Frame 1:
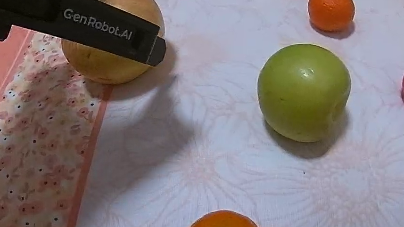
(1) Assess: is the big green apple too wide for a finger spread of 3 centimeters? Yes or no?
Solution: yes
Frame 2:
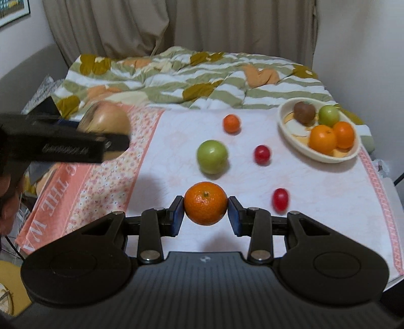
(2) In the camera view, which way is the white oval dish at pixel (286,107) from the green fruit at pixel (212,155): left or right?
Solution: right
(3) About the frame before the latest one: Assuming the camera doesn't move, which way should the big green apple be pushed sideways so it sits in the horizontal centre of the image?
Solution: left
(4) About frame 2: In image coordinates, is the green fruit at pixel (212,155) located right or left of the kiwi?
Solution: left
